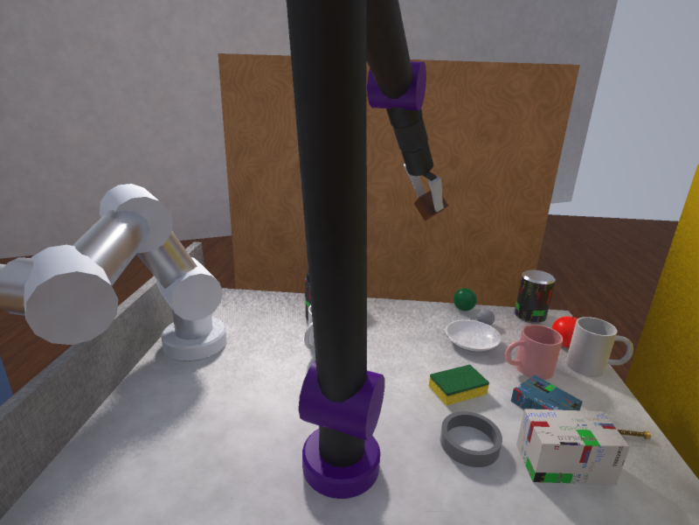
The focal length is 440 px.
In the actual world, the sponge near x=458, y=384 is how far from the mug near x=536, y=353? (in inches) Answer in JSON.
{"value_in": 6.8}
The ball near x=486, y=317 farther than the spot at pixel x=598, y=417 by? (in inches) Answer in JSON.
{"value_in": 14.0}
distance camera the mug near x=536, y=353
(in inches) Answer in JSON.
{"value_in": 33.0}
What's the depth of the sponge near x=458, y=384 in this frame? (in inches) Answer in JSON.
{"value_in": 31.1}
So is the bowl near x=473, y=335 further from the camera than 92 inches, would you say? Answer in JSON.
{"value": false}
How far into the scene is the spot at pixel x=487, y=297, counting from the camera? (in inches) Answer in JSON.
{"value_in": 56.8}
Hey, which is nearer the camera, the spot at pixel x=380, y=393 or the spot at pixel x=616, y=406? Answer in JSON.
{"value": "spot at pixel x=380, y=393"}
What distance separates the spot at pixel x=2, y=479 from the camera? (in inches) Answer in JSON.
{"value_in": 21.9}
